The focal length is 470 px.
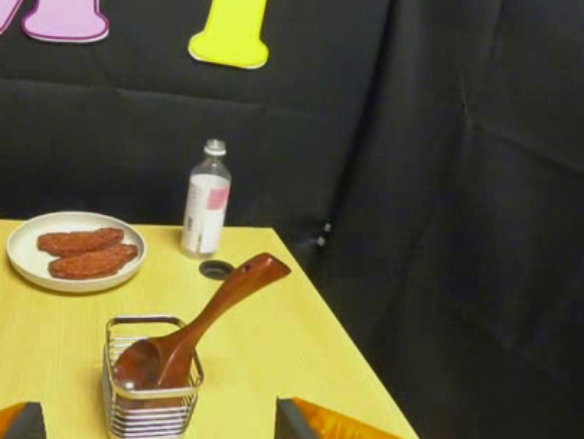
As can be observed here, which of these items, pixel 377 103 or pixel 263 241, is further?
pixel 377 103

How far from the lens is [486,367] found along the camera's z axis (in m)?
0.835

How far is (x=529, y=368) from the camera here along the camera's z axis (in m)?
0.764

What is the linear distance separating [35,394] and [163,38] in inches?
27.25

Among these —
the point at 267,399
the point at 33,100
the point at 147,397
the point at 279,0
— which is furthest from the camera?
the point at 279,0

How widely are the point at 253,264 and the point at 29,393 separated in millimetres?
262

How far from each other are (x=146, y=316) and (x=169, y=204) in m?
0.552

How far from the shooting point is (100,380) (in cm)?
41.1

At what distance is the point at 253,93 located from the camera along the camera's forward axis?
0.907 meters

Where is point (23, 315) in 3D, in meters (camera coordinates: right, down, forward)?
(-0.310, 0.135, 0.466)

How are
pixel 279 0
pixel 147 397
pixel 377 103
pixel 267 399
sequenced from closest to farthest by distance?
pixel 147 397 → pixel 267 399 → pixel 279 0 → pixel 377 103

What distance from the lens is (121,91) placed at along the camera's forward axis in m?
0.756

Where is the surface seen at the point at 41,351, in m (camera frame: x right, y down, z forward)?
(-0.260, 0.167, 0.422)

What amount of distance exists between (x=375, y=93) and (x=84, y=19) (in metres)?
0.668

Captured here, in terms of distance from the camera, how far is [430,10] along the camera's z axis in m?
0.905

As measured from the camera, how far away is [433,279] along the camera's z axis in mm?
944

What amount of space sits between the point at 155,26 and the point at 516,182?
74.5 centimetres

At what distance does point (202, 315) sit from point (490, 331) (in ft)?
2.269

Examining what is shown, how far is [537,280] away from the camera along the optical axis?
0.773 metres

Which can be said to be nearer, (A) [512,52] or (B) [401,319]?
(A) [512,52]

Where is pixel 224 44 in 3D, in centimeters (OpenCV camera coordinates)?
(-11.3, -37.9, 81.6)

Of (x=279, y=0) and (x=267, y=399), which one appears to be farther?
(x=279, y=0)

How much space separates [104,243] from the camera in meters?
0.648
